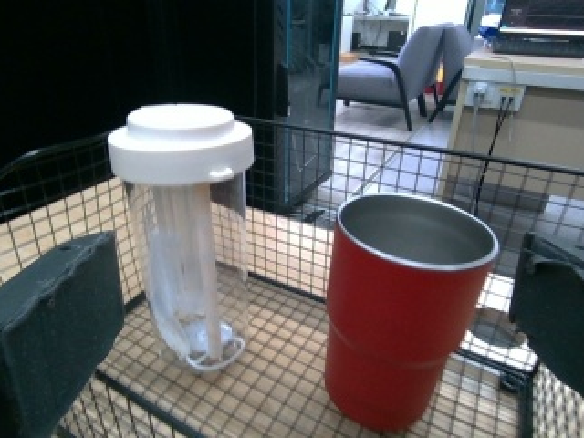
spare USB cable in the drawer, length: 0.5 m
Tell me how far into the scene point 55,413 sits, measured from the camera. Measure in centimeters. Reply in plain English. The camera's distance to point 55,413 comes out to 6.4 centimetres.
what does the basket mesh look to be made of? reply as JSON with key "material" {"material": "metal wire"}
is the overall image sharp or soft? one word Soft
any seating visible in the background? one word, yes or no Yes
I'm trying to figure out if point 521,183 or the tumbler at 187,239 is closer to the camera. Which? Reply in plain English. Depth-wise, of point 521,183 and the tumbler at 187,239, the nearer is the tumbler at 187,239.
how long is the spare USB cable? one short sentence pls The spare USB cable is 0.5 m long.
